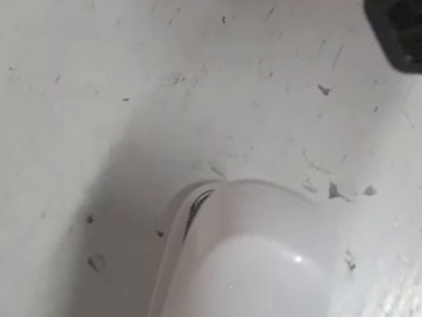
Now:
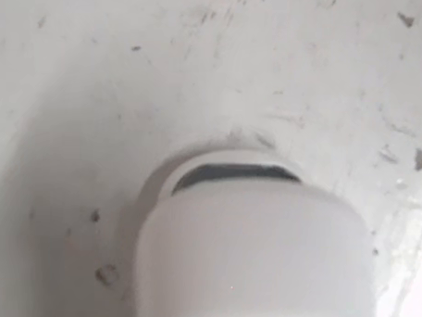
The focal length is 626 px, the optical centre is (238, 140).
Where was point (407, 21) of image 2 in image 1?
[324, 91]
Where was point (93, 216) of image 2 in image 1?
[89, 219]
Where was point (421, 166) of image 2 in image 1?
[333, 195]
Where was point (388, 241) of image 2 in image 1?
hidden
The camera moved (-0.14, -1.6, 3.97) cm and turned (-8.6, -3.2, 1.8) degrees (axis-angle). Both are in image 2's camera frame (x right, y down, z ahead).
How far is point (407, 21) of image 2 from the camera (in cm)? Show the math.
In image 1: (324, 91)
Lens distortion: small, but non-square pixels can throw off triangulation
Depth ≈ 11.9 cm
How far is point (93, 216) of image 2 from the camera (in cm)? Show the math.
In image 1: (89, 219)
Lens distortion: small, but non-square pixels can throw off triangulation
Depth ≈ 10.6 cm
